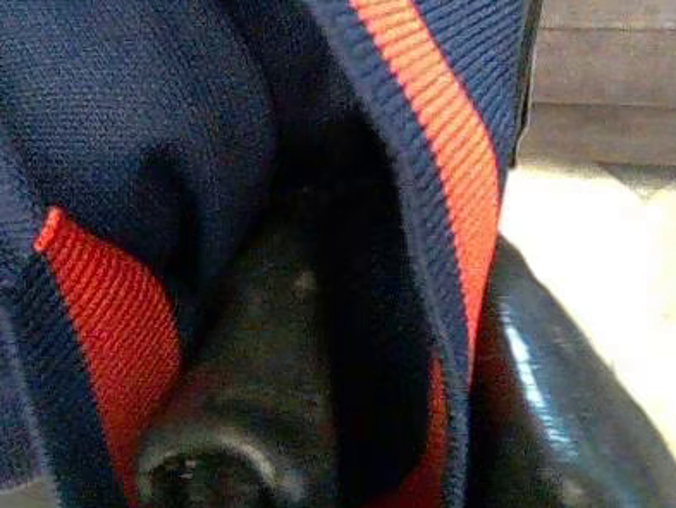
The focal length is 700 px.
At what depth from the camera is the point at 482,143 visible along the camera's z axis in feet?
0.213

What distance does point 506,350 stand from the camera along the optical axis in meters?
0.065

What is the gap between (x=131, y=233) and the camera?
0.070 m

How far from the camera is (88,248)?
0.064m

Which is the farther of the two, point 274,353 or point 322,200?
point 322,200

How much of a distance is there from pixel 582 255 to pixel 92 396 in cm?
72.3

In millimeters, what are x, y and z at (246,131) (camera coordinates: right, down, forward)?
(-10, -14, 78)

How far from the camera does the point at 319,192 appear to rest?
8.8cm

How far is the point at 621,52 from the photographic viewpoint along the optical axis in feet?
1.775

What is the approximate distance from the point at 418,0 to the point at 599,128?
0.632 meters

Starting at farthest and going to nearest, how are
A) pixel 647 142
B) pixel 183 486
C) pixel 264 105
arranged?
pixel 647 142, pixel 264 105, pixel 183 486

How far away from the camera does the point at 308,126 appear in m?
0.085

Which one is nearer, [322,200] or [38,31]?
[38,31]

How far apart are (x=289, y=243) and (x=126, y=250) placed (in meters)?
0.018

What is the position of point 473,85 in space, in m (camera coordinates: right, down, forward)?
(0.013, -0.016, 0.066)

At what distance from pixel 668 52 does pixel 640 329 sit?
288 mm

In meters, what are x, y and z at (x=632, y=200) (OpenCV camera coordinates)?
(0.304, -0.058, 0.758)

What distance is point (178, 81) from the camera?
71 millimetres

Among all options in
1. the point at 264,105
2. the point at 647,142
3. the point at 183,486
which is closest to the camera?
the point at 183,486

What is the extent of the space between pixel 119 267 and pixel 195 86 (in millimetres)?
21

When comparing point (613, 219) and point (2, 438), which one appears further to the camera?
point (613, 219)

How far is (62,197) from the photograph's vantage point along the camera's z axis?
0.214 feet
